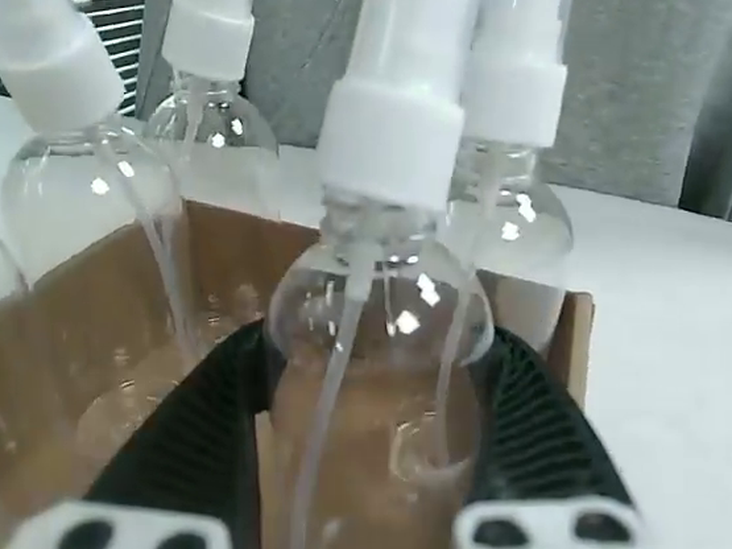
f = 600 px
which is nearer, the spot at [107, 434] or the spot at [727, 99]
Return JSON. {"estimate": "spot at [107, 434]"}
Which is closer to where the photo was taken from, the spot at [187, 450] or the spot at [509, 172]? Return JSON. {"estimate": "spot at [187, 450]"}
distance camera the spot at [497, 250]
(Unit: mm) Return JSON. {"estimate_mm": 134}
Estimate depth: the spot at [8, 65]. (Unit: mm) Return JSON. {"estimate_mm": 117}
